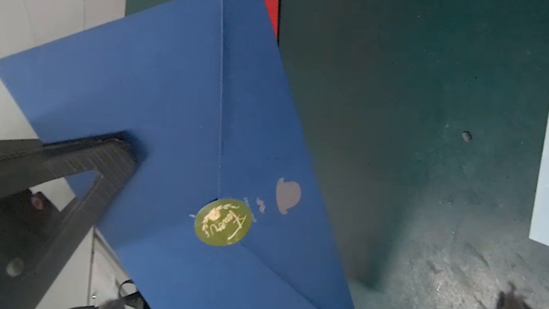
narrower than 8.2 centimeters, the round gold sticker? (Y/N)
Y
